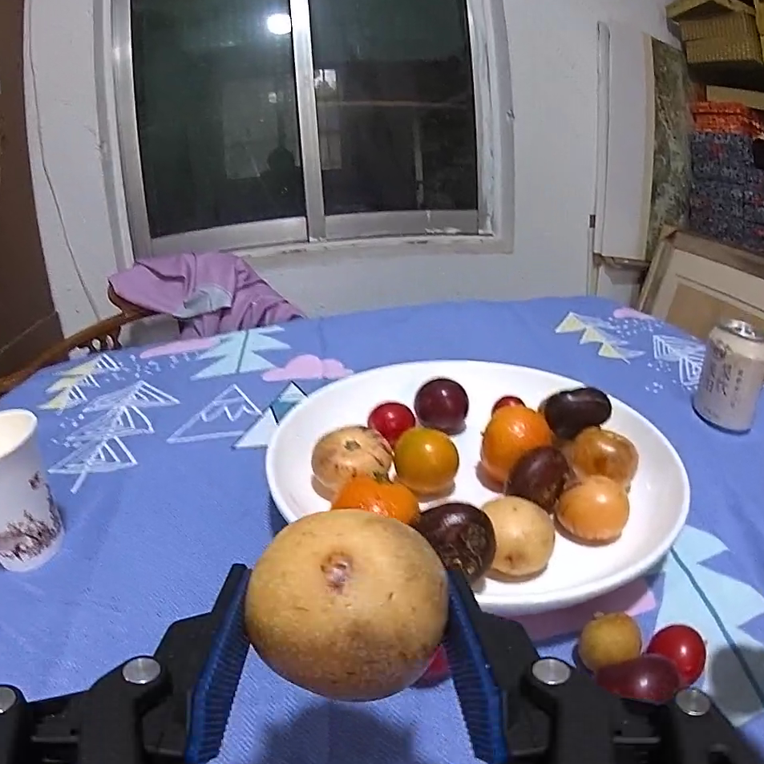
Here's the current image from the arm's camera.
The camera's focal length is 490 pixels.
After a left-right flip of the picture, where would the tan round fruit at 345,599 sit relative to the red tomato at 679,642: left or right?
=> right
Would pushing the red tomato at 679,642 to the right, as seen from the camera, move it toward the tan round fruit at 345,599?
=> no
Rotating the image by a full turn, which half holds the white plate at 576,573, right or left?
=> right
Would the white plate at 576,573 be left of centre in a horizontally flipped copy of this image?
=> yes
